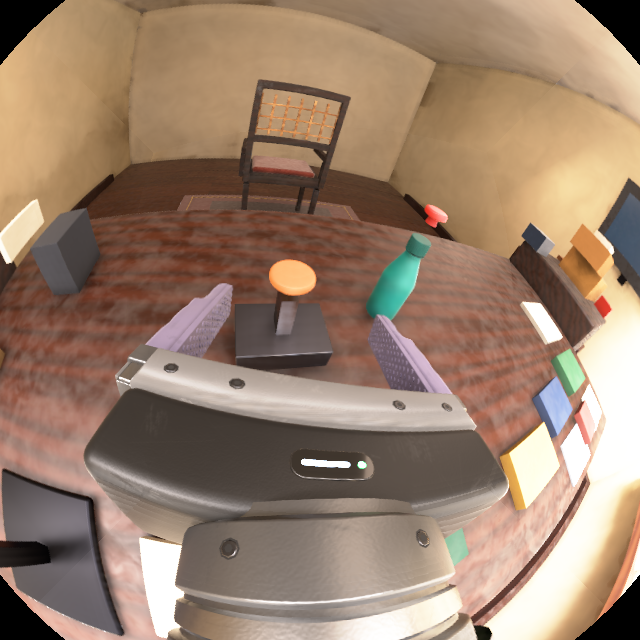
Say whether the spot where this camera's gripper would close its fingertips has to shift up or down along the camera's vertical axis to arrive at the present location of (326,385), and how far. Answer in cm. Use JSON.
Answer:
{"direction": "down", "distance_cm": 2.5}

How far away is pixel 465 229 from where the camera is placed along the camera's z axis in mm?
2648

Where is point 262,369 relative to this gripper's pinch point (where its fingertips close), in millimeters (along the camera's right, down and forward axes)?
(-66, 72, 141)

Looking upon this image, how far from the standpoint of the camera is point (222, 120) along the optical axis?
2.66 metres

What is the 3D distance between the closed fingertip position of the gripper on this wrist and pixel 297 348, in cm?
14.2

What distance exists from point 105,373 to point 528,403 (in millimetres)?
819

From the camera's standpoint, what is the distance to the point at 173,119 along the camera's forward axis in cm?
236.6

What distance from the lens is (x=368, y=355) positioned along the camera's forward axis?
1.285 feet

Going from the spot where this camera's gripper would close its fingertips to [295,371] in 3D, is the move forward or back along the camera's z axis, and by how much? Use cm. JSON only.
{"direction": "forward", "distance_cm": 15.7}

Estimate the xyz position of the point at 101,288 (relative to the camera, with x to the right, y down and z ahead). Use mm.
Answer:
(-409, -59, 331)

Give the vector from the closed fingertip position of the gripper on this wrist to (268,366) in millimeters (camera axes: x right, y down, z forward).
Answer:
(-57, 67, 138)

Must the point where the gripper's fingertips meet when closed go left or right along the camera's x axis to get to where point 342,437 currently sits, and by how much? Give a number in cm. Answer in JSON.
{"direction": "right", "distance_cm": 1.8}

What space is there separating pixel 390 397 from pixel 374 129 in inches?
182.91

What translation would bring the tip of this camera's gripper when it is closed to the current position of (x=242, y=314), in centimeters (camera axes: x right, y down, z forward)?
(-9.5, -0.3, 14.7)

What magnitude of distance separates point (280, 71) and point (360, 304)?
4024mm

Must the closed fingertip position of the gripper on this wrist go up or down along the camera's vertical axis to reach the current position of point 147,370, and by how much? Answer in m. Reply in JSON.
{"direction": "down", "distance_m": 0.019}

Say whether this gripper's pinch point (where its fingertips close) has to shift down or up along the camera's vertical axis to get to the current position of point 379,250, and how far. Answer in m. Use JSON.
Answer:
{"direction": "up", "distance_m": 0.178}

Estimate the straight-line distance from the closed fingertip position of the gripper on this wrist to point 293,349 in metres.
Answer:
0.14

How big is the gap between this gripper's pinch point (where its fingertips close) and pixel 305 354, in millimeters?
142

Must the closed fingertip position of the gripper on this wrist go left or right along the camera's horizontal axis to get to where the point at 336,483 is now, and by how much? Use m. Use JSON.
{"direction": "right", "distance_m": 0.016}
